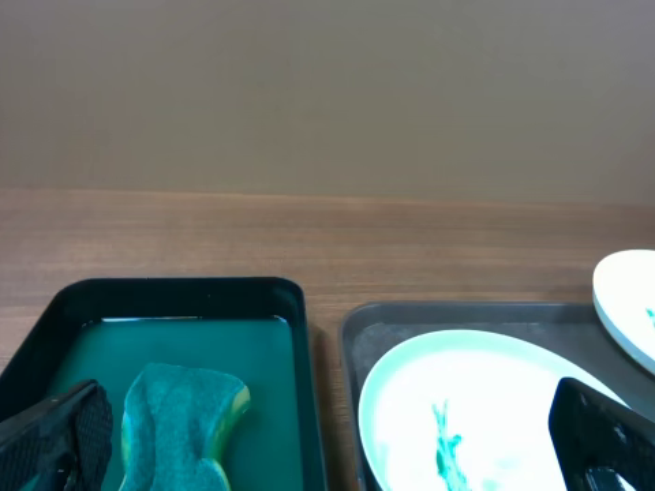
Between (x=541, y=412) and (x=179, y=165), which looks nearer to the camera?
(x=541, y=412)

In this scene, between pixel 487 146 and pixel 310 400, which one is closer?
pixel 310 400

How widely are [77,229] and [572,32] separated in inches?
24.97

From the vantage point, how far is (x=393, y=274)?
0.46 metres

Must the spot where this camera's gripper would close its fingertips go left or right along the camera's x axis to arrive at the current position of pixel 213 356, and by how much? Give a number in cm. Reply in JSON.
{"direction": "left", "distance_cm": 8.7}

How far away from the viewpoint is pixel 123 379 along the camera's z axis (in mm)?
313

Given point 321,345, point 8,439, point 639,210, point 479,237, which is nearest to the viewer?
point 8,439

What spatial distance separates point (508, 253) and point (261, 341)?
0.32 m

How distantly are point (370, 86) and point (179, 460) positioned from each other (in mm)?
467

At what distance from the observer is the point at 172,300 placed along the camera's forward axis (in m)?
0.36

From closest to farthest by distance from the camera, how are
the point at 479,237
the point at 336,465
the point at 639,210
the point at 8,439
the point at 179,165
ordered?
1. the point at 8,439
2. the point at 336,465
3. the point at 479,237
4. the point at 179,165
5. the point at 639,210

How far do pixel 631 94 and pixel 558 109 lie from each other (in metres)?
0.10

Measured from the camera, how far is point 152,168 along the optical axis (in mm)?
587

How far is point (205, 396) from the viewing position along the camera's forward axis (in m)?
0.27

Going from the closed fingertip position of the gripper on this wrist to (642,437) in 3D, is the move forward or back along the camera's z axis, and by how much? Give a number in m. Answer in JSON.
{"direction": "back", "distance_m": 0.027}

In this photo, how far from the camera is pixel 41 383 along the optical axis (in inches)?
11.62

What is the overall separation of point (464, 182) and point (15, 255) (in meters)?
0.55

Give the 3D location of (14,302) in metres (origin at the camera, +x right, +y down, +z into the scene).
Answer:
(-0.273, 0.049, 0.384)

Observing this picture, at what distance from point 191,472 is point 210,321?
6.11 inches

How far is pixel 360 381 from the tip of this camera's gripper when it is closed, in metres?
0.24

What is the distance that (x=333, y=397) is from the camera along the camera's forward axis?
1.035 feet

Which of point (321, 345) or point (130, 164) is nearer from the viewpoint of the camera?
point (321, 345)

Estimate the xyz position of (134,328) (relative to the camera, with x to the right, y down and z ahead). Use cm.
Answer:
(-15.6, 6.7, 35.8)

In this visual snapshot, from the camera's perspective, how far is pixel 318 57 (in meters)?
0.53

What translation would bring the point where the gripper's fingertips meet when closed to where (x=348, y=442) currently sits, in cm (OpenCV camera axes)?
(1.4, 9.3, 18.9)

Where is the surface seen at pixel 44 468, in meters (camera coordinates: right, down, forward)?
(-0.049, 0.039, 0.076)

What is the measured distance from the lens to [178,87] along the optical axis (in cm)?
53.7
